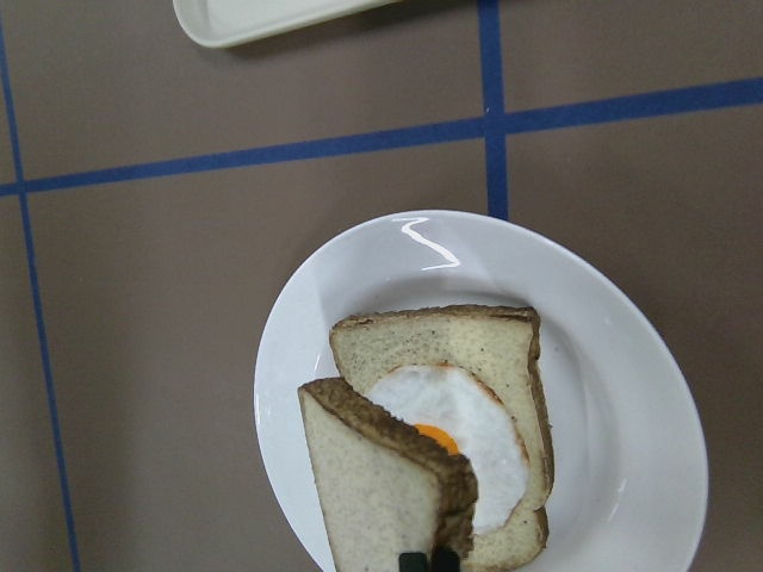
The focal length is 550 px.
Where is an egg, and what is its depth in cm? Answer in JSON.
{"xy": [451, 408], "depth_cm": 26.5}
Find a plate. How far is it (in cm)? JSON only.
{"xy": [626, 507], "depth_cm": 24.5}
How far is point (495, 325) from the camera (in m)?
0.252
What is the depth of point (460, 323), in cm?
25.9
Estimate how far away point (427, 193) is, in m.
0.285
